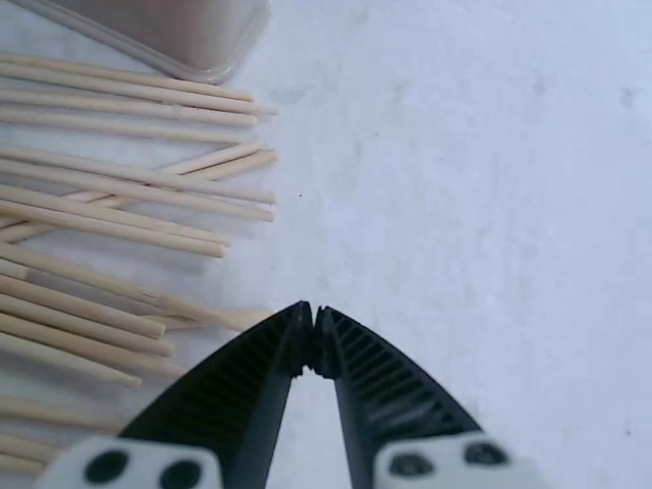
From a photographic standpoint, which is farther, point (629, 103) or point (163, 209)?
point (629, 103)

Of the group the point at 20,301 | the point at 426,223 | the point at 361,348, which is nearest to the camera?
the point at 361,348

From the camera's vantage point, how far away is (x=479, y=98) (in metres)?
0.263

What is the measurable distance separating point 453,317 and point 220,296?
4.09 inches

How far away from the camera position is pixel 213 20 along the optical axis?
184 mm

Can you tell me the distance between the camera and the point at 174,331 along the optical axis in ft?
0.573

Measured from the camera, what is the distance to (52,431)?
0.152 m

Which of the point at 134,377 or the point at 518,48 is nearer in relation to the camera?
the point at 134,377

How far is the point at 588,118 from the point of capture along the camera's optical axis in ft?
0.926

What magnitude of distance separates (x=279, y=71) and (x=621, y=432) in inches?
9.33

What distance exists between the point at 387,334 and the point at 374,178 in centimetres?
7.6

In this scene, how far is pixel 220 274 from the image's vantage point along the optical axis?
186 mm

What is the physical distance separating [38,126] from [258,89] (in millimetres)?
94

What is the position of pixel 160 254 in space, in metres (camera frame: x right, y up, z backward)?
(-0.070, -0.004, -0.182)

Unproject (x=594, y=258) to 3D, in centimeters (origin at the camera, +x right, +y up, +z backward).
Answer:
(13.6, -0.7, -24.4)

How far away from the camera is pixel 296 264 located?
197 millimetres

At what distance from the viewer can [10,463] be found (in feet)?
0.474

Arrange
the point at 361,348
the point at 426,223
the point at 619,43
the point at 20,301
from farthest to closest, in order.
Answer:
1. the point at 619,43
2. the point at 426,223
3. the point at 20,301
4. the point at 361,348

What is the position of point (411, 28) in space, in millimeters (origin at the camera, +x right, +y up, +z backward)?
(43, 126, -269)

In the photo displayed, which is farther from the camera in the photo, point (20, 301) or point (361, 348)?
point (20, 301)

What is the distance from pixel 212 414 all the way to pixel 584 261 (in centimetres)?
21.8

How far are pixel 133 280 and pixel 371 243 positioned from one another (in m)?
0.101

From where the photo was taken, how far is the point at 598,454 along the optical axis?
0.206 metres
